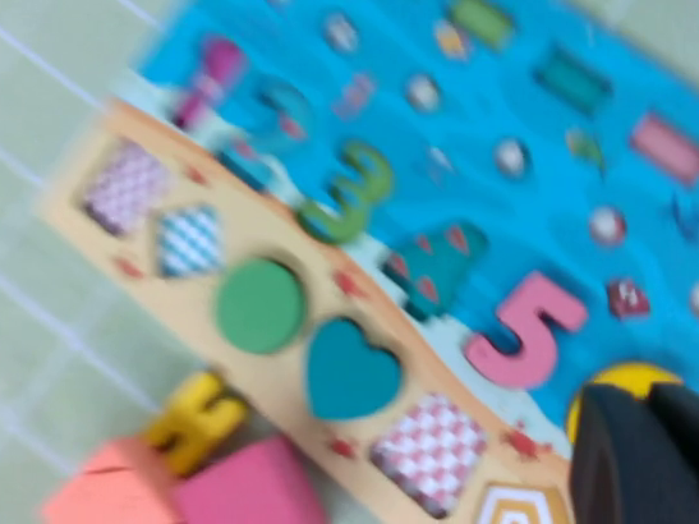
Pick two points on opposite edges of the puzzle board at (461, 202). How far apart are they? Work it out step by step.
Physical size ~ 18.9 cm
Endpoints: (277, 424), (605, 31)
Size in the image = sqrt((605 - 277)**2 + (424 - 31)**2) = 512 px
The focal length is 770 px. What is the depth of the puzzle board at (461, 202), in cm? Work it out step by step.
Distance from the camera = focal length * physical size / size in the image = 770 * 18.9 / 512 = 28.4 cm
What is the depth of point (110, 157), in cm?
31.5
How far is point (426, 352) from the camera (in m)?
0.28
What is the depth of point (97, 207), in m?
0.31
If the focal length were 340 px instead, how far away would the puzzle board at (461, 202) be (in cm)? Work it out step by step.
Distance from the camera = focal length * physical size / size in the image = 340 * 18.9 / 512 = 12.6 cm
